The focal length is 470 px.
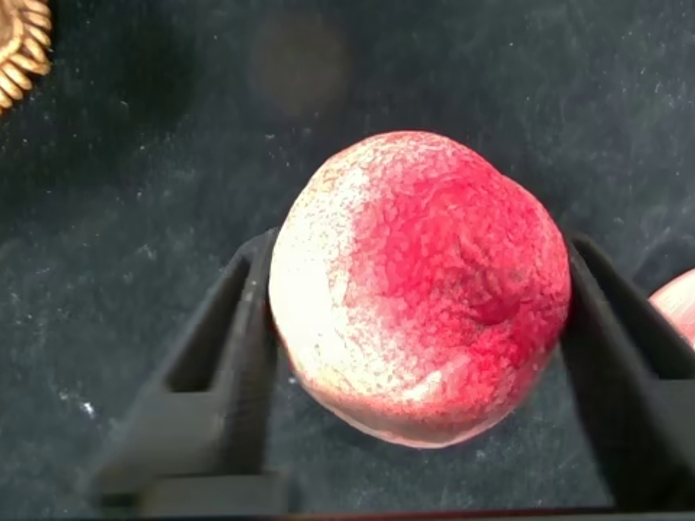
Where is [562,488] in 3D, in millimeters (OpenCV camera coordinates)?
(78, 82, 164)

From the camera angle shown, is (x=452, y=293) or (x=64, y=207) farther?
(x=64, y=207)

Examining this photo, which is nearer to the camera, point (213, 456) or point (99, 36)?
point (213, 456)

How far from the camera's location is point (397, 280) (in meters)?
0.08

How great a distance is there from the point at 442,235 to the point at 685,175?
128mm

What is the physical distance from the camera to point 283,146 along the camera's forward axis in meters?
0.13

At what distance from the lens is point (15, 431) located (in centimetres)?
13.5

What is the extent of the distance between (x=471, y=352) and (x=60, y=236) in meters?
0.11

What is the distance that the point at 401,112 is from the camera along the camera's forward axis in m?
0.14

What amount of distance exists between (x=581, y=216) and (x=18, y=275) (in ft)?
0.55

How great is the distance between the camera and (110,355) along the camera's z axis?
135 millimetres

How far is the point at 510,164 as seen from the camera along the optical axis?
14.4 cm

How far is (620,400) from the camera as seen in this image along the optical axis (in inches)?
3.07

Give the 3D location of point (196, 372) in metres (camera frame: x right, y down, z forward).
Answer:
(-0.028, 0.021, 0.089)

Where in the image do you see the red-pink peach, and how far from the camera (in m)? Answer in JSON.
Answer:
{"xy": [416, 282], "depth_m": 0.078}

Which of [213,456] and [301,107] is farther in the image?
[301,107]

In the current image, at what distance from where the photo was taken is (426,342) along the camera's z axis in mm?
79

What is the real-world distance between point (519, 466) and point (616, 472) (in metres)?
0.09
